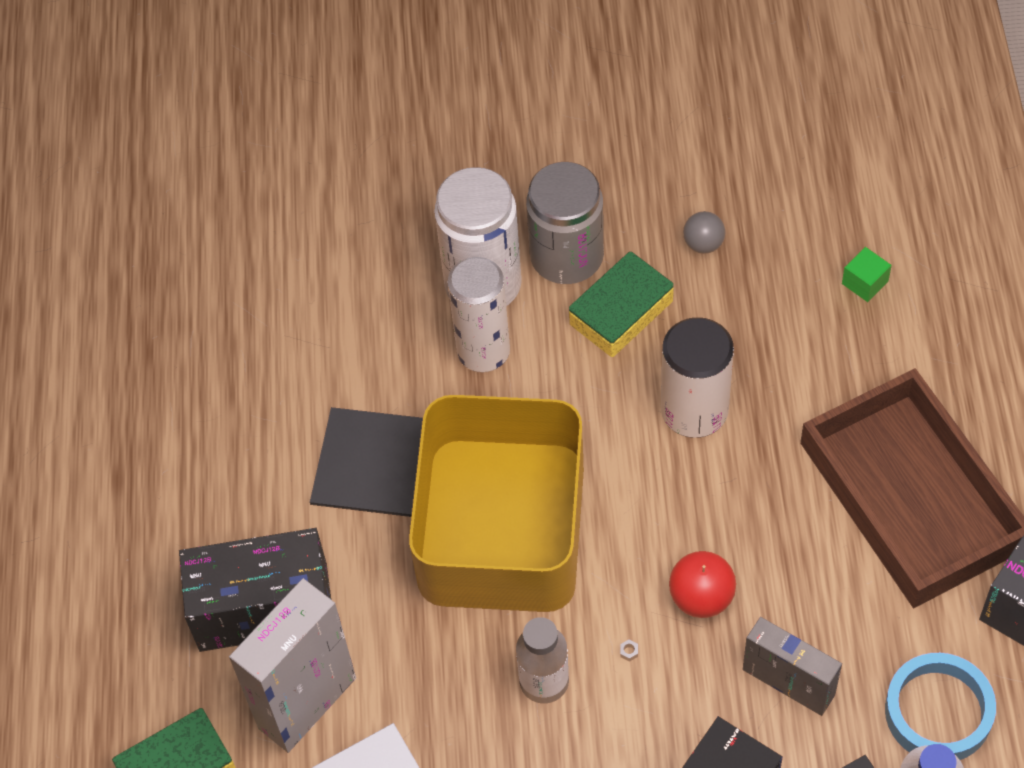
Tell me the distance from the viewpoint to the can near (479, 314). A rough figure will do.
The depth is 2.0 m.

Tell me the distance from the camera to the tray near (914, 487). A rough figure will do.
Somewhere near 2.0 m.

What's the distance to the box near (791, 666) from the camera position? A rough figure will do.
Estimated at 1.9 m.

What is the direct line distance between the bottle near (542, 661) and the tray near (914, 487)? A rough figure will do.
Close to 0.4 m.

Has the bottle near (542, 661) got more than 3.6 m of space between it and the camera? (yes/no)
no

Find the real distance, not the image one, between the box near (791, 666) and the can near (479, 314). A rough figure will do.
It comes to 0.4 m.

